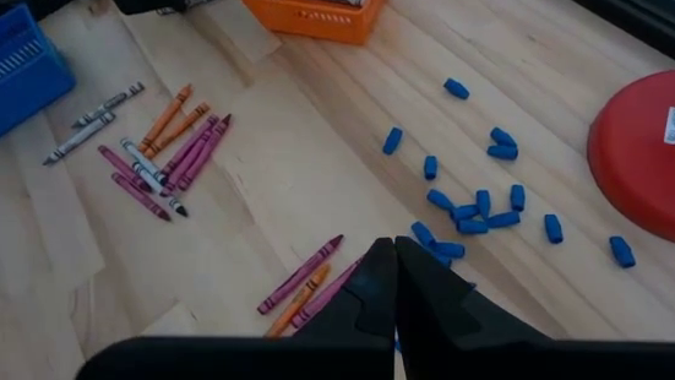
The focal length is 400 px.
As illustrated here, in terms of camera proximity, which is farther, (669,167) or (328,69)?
(328,69)

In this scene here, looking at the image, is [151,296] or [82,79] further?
[82,79]

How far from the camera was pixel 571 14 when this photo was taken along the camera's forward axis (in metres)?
0.386

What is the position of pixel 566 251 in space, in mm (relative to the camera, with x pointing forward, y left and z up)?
(299, -176, -48)

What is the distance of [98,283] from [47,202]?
0.124 m

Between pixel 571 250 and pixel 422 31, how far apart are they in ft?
0.858

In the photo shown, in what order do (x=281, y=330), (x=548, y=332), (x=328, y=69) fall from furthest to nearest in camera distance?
1. (x=328, y=69)
2. (x=281, y=330)
3. (x=548, y=332)

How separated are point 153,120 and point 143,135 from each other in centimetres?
2.0

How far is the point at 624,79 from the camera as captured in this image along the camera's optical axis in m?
0.346

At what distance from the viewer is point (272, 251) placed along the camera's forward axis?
353 millimetres

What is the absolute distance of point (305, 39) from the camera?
1.467 ft

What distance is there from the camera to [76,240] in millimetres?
403

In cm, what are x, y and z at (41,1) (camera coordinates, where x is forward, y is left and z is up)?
(55.6, 40.8, 25.9)

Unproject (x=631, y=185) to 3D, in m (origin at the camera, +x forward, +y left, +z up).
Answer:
(0.286, -0.219, 0.003)

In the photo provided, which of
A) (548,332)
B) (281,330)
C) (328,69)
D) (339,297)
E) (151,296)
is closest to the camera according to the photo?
(339,297)

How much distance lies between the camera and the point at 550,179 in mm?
324

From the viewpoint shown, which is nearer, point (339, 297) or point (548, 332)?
point (339, 297)

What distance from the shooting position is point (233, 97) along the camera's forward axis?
43.5 cm

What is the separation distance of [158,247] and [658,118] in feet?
1.442

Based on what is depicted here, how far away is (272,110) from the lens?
416mm

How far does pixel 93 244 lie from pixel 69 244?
2.8 centimetres

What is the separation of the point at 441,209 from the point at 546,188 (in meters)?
0.088

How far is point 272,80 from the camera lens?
17.03 inches
